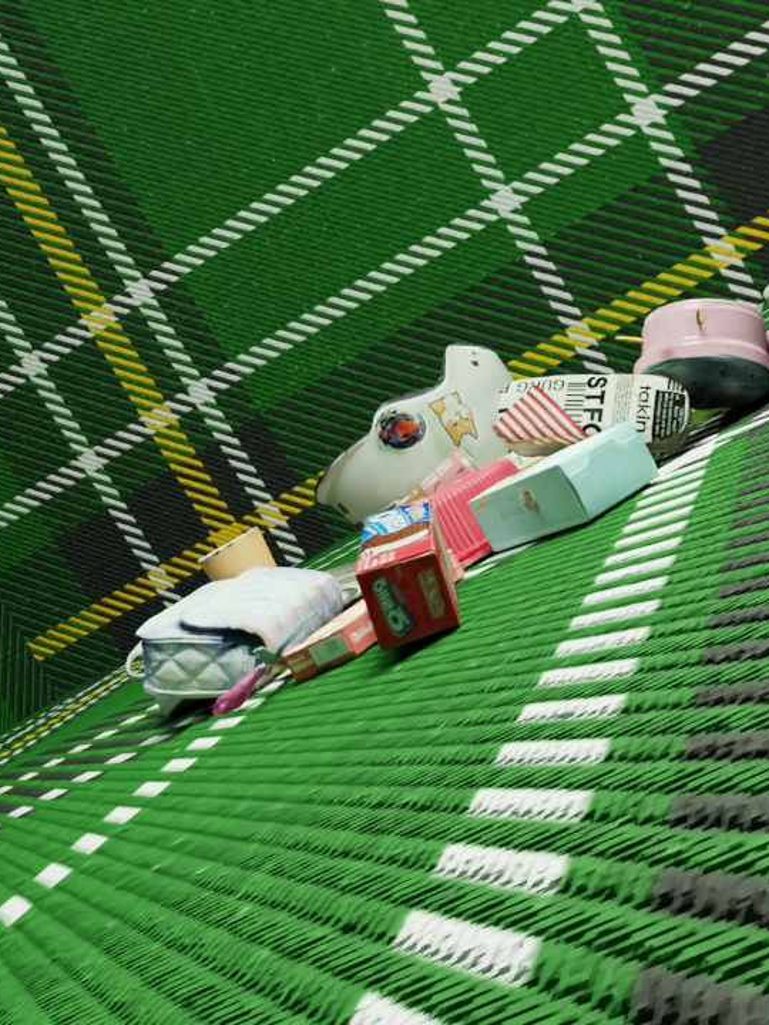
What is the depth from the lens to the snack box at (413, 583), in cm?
91.1
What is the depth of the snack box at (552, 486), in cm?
102.9
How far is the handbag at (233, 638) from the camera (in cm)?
118.4
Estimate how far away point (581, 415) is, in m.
1.050
